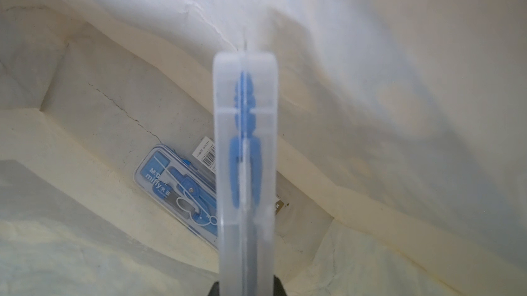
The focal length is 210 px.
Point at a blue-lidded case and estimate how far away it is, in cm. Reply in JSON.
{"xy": [173, 185], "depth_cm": 22.7}
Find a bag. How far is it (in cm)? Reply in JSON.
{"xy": [43, 276], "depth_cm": 9.6}
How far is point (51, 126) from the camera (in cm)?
21.8
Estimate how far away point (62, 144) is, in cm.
21.1
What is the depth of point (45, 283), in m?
0.094
